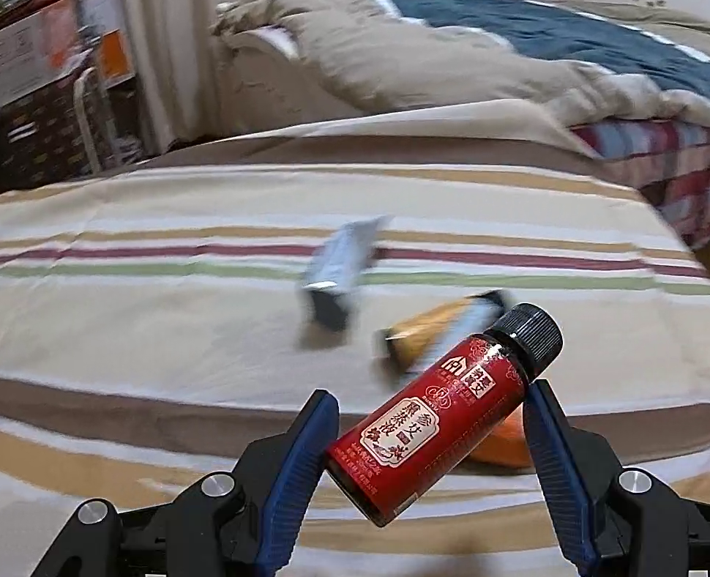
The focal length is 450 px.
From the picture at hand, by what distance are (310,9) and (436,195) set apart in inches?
32.78

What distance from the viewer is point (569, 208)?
0.325 m

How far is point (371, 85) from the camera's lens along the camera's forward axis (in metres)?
0.547

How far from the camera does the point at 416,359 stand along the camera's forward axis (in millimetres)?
203

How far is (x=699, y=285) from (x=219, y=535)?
328 millimetres

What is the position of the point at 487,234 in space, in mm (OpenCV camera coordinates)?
(91, -37, 300)

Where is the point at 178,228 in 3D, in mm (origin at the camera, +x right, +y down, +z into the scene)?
(-135, -44, 319)

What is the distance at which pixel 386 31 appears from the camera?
25.14 inches

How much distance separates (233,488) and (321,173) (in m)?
0.320

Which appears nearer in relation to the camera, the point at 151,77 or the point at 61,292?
the point at 61,292

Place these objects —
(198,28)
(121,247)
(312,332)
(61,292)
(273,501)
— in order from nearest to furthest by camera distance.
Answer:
(273,501), (312,332), (61,292), (121,247), (198,28)

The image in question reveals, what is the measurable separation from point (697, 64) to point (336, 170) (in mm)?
1355

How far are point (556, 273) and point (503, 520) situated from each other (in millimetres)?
168

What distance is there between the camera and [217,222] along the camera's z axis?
32.1 centimetres

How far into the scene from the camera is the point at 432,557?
5.82 inches

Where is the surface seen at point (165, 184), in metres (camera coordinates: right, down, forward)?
(-0.170, -0.090, 0.366)

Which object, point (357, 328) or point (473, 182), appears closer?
point (357, 328)

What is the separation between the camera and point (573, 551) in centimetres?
6.4

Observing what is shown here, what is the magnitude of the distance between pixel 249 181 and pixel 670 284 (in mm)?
334

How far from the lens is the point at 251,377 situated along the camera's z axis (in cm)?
21.8

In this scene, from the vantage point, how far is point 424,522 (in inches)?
6.27

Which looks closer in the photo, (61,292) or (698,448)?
(698,448)

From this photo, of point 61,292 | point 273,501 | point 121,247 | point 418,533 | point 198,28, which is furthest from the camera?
point 198,28
